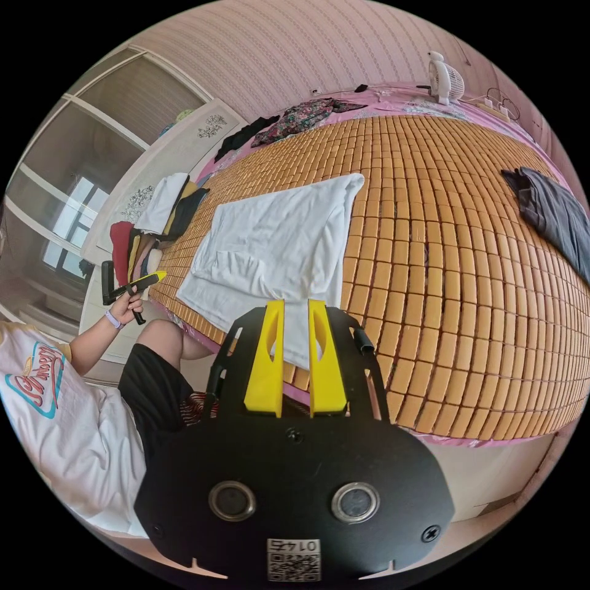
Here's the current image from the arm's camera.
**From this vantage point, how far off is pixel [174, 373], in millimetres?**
It's roughly 416mm from the lens.

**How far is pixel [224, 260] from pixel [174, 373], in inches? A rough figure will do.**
They're about 14in apart.

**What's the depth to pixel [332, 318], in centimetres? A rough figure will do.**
It's about 10cm away.

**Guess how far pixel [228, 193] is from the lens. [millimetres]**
Somewhere near 579mm.

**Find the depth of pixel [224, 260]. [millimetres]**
Roughly 397mm.

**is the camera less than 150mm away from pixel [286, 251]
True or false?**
false

